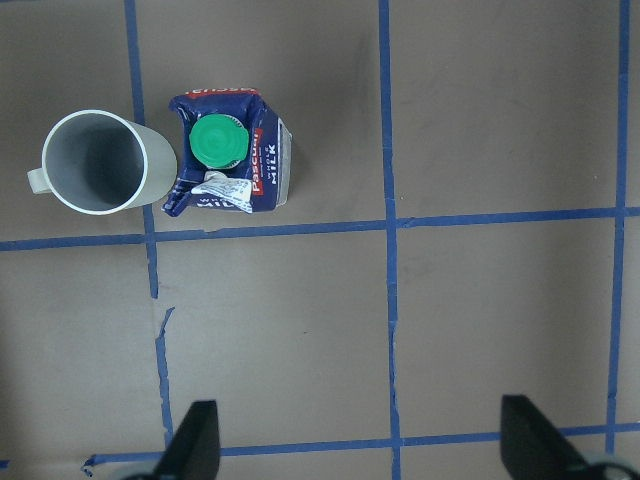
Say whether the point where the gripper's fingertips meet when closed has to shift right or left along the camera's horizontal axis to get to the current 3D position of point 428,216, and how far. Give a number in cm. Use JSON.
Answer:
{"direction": "right", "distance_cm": 9.4}

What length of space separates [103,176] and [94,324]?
0.507ft

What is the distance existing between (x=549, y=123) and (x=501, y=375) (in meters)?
0.268

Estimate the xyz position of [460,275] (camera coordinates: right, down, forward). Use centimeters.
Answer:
(14.0, 4.0, 48.1)

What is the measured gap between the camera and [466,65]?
1.487 ft

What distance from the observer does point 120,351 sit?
48.5cm

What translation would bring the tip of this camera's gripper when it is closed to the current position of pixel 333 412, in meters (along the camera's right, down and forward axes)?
(-0.003, 0.130, 0.340)

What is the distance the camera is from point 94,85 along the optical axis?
0.450 meters

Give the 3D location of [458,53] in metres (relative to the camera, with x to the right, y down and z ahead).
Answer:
(0.129, -0.179, 0.451)

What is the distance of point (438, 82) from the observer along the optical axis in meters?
0.455

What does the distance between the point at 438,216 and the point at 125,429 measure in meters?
0.403

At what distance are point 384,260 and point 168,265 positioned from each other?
222 millimetres

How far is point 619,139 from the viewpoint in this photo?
466 millimetres

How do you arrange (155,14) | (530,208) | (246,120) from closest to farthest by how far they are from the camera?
(246,120) < (155,14) < (530,208)

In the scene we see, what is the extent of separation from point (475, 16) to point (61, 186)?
0.407 m

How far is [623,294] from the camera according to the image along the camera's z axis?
19.23 inches

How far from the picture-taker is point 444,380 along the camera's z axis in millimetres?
497

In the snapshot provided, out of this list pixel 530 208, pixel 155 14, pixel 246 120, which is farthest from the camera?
pixel 530 208

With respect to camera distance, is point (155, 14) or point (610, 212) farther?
point (610, 212)

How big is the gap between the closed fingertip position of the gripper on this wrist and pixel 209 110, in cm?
19.9

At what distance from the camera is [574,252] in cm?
48.1

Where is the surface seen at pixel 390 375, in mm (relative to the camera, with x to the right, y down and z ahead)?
(69, 148, 495)

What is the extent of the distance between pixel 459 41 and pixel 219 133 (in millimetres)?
294

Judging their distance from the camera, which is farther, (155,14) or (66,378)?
(66,378)

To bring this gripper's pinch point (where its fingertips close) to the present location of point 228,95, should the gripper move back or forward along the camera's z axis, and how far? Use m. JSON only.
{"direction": "forward", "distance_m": 0.125}

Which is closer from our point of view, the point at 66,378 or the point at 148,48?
the point at 148,48

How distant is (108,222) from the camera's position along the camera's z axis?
1.535 ft
